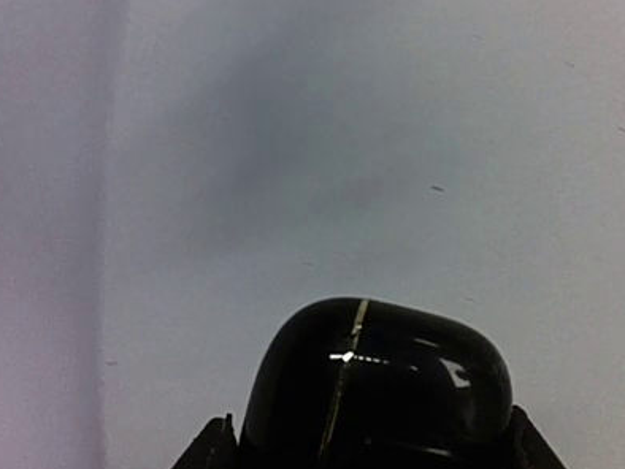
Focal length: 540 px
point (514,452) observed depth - 82mm
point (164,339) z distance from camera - 404mm
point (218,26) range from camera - 431mm
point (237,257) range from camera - 364mm
